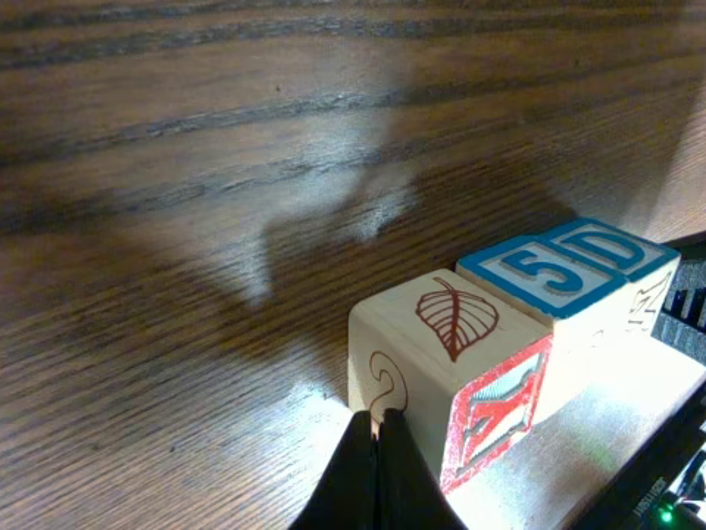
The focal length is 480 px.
Please tell me the depth of the leaf-topped block as seen from the camera. Answer in a sentence.
The estimated depth of the leaf-topped block from the camera is 8.4 centimeters.
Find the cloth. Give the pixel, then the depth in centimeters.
No cloth in view, so I can't say.
What is the direct line distance between point x=287, y=458 and point x=650, y=178? Answer in a sentence.
As the crow flies, point x=287, y=458 to point x=650, y=178 is 14.8 centimeters.
